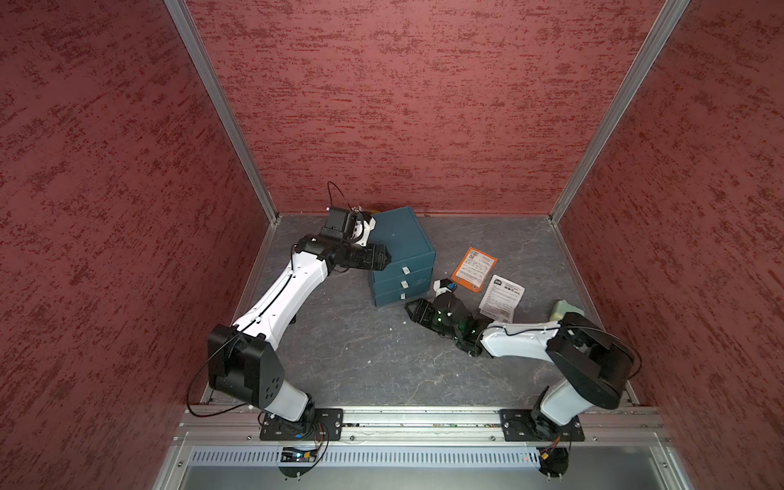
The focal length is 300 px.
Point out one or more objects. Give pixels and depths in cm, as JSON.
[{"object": "aluminium base rail", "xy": [363, 427], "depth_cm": 76.6}]
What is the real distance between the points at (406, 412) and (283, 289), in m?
0.52
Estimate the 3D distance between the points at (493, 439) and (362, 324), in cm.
46.4
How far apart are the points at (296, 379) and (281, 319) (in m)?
0.45
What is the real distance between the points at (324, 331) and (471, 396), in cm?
46.9
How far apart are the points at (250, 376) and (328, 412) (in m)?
0.42
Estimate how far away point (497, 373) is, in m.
0.84
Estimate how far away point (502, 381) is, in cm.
83.1
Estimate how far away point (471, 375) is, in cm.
83.9
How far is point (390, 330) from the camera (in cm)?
91.9
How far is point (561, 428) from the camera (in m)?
0.64
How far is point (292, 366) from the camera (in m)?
0.85
